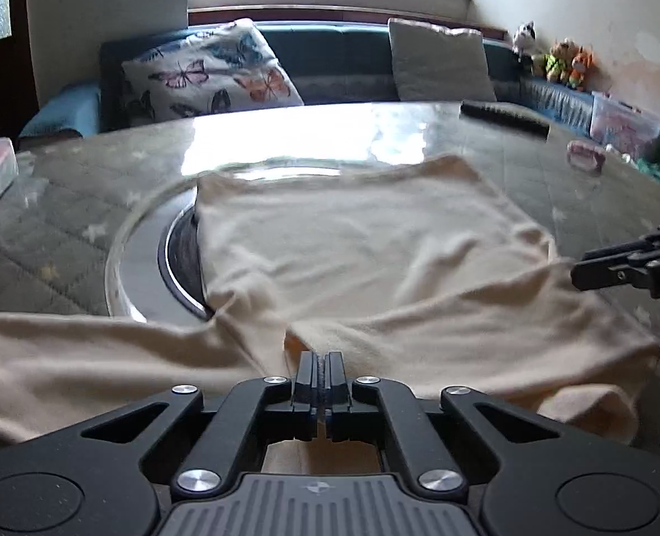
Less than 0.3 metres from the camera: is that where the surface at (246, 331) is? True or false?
true
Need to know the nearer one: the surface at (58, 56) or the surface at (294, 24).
That would be the surface at (58, 56).
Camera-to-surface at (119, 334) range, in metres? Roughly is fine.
0.2 metres, roughly.
